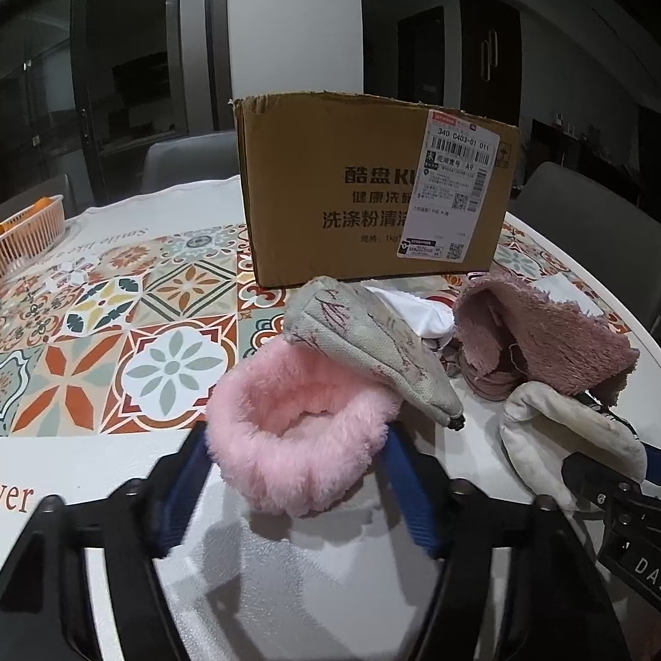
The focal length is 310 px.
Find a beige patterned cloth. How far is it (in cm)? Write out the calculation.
Pixel: (341, 320)
Edge pixels: (293, 295), (449, 382)
Size in pixels = √((449 − 293)² + (382 − 295)²) = 179 px
Physical size ≈ 6.7 cm
Depth = focal length × physical size / size in pixels = 310 × 6.7 / 179 = 11.6 cm
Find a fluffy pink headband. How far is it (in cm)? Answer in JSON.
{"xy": [296, 425], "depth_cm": 13.8}
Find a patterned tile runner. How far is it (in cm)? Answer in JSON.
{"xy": [121, 340], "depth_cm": 21.4}
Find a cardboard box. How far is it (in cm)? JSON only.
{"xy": [302, 143], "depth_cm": 17.0}
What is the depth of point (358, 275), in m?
0.251
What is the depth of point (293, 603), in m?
0.095
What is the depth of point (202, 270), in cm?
28.3
